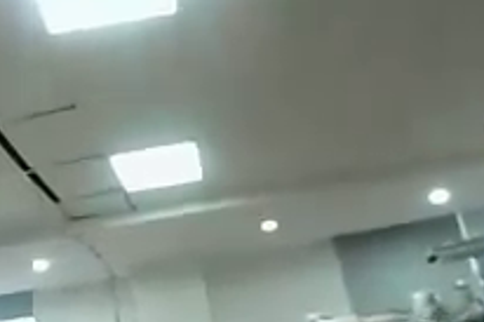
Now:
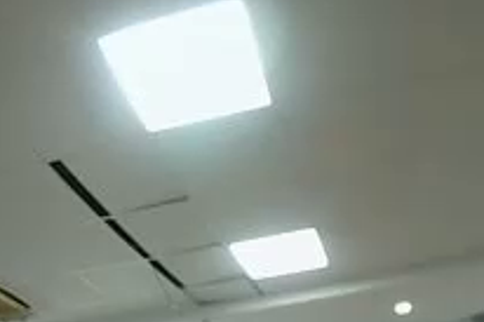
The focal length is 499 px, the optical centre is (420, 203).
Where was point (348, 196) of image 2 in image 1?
[233, 111]
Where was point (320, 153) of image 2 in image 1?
[213, 66]
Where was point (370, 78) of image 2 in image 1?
out of view
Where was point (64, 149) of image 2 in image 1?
out of view
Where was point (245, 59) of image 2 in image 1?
out of view
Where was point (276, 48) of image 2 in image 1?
out of view
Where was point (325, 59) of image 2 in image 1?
out of view
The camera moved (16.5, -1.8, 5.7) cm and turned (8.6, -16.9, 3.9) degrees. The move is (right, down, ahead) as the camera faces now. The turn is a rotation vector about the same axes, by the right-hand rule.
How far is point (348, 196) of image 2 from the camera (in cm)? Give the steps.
Same point in image 1: (233, 111)
Lens distortion: too large to triangulate
Depth by eye ≈ 296.1 cm
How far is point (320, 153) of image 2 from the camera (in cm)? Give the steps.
Same point in image 1: (213, 66)
Lens distortion: too large to triangulate
Depth by eye ≈ 253.5 cm
